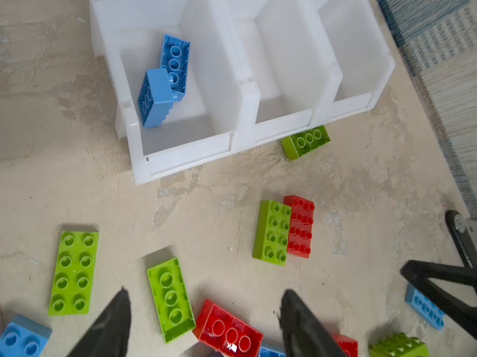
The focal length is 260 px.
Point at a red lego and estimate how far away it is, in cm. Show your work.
Position in the image: (223, 331)
Edges: (198, 316), (258, 352)
Span in pixels = sqrt((258 - 198)^2 + (352 - 316)^2) = 70 px
Real span ≈ 7.1 cm
Depth = focal length * real span / span in pixels = 260 * 7.1 / 70 = 26.4 cm
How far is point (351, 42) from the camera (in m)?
0.381
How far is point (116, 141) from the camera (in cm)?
27.3
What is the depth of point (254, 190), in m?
0.320
